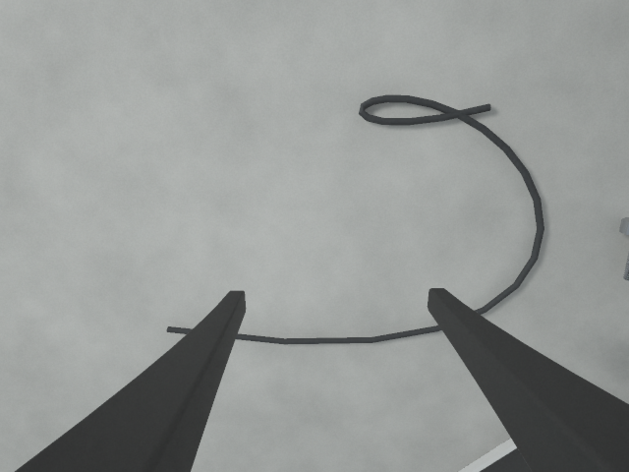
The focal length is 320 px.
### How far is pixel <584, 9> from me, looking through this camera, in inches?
6.4 inches

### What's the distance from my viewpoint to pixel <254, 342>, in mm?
218 millimeters

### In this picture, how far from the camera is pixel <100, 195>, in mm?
191 millimeters

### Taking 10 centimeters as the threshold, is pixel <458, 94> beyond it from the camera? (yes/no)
yes

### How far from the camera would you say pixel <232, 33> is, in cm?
16.8 centimeters

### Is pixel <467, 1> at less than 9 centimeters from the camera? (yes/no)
no

